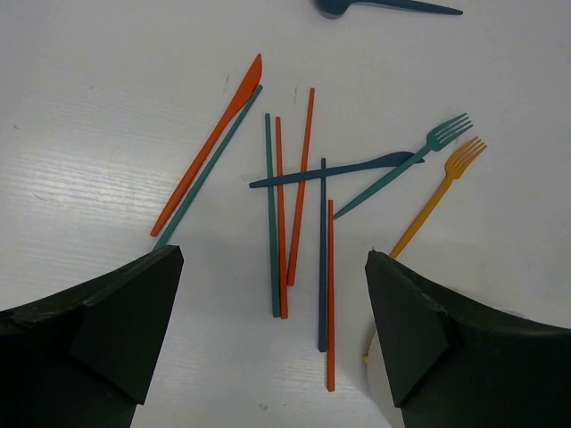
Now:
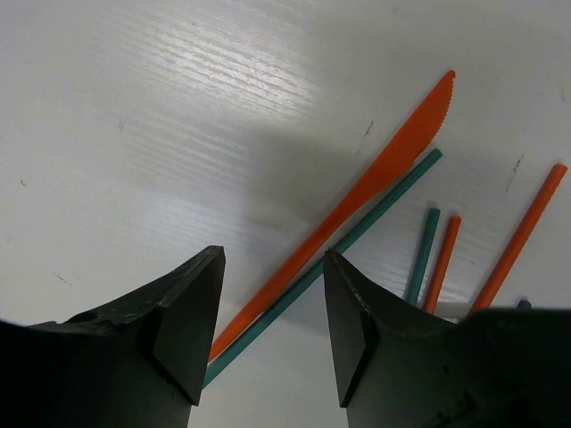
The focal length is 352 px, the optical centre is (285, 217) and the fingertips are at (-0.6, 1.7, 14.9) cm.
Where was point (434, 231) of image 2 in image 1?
[270, 125]
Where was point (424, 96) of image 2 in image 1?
[250, 64]
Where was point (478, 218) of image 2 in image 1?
[288, 117]
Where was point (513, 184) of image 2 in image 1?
[297, 99]
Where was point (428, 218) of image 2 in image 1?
[265, 118]
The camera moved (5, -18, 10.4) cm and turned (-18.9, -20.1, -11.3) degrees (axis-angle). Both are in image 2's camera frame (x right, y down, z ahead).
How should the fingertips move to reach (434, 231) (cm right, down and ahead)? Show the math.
In image 1: (270, 125)
Lens distortion: small
With the camera's turn undone = (270, 125) rotated by (18.9, 20.1, 11.3) degrees = (443, -16)
Parallax in y = -16 - 231 = -247 px
Pixels from centre = -16 - 217 = -233 px
Depth = (focal length * move down - pixels from centre * move ahead) / parallax = (352 * (-18) - (-233) * 10.4) / (-247) = (-6336 - (-2423.2)) / (-247) = -3912.8 / (-247) = 15.8 cm
Right of the camera = (x - centre x) * depth / focal length = (434 - 285) * 15.8 / 352 = 6.7 cm
Down from the camera = (y - centre y) * depth / focal length = (231 - 217) * 15.8 / 352 = 0.6 cm
From the fingertips = (right, down, depth) - fingertips = (6.7, 0.6, 15.8) - (-0.6, 1.7, 14.9) = (7.3, -1.1, 0.9) cm
Is that point where the fingertips would close? no
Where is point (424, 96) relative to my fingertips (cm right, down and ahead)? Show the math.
In image 1: (250, 64)
Lens distortion: small
With the camera's turn undone = (250, 64) rotated by (18.9, 20.1, 11.3) degrees = (438, -109)
Parallax in y = -109 - 96 = -205 px
Pixels from centre = -109 - 217 = -326 px
Depth = (focal length * move down - pixels from centre * move ahead) / parallax = (352 * (-18) - (-326) * 10.4) / (-205) = (-6336 - (-3390.4)) / (-205) = -2945.6 / (-205) = 14.4 cm
Right of the camera = (x - centre x) * depth / focal length = (424 - 285) * 14.4 / 352 = 5.7 cm
Down from the camera = (y - centre y) * depth / focal length = (96 - 217) * 14.4 / 352 = -5.0 cm
From the fingertips = (right, down, depth) - fingertips = (5.7, -5.0, 14.4) - (-0.6, 1.7, 14.9) = (6.3, -6.7, -0.5) cm
Is that point where the fingertips would close? no
